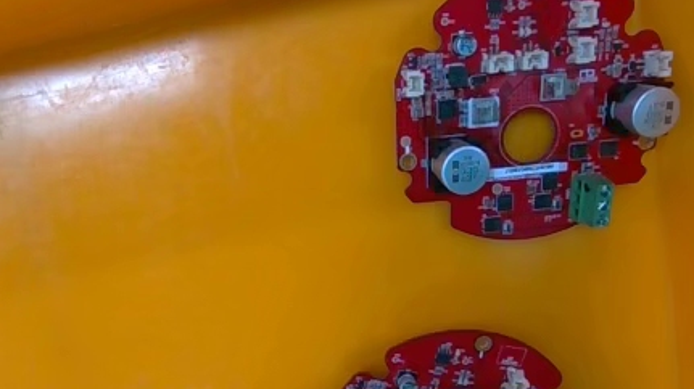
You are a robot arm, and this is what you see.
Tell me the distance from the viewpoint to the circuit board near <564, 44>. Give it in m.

0.203 m

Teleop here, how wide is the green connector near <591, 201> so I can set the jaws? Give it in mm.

13 mm

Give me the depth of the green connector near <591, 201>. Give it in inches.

8.3 in

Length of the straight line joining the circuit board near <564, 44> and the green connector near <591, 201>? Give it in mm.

52 mm

